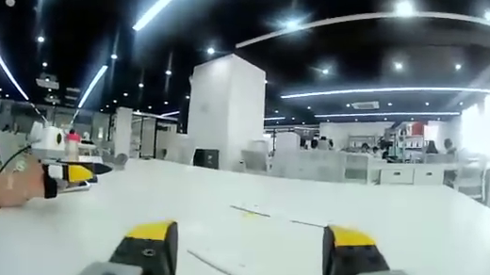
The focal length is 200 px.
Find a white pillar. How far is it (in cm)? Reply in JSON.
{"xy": [228, 85], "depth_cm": 318.2}
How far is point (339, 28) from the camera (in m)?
2.55
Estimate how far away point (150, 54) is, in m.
3.19
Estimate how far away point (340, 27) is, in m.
2.52
